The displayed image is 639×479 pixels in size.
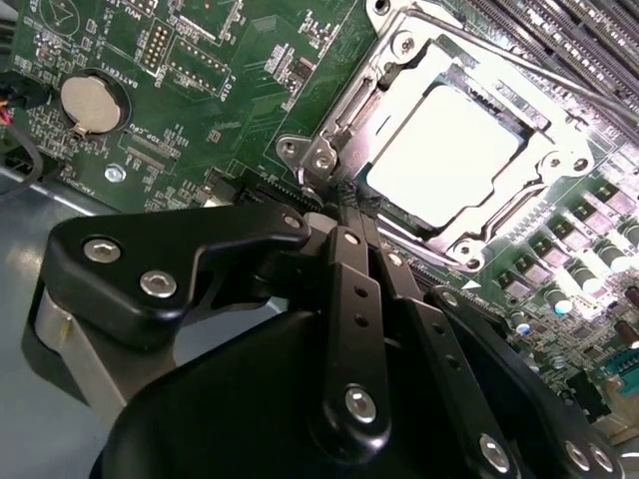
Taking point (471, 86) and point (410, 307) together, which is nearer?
point (410, 307)

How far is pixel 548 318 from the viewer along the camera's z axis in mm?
189

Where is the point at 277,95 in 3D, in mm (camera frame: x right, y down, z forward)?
(-14, -50, 138)

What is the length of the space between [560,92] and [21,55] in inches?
7.22

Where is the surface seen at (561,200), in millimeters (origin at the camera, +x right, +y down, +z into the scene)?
(96, -15, 155)

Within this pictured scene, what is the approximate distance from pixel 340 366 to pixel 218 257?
3.9 cm

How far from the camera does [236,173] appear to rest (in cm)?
15.4

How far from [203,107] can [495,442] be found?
131 mm

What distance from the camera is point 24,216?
0.463ft

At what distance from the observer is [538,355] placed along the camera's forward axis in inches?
8.00

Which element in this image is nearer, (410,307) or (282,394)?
(282,394)

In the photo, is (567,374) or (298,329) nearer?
(298,329)

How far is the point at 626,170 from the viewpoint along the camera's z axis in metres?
0.148

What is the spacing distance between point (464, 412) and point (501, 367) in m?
0.031

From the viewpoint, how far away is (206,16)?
0.125 metres

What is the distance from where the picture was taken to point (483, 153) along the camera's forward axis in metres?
0.138

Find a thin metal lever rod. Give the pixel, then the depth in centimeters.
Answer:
(558, 82), 13.1 centimeters

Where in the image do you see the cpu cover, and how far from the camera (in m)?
(348, 110), 0.133 m

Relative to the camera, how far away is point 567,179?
15.1cm
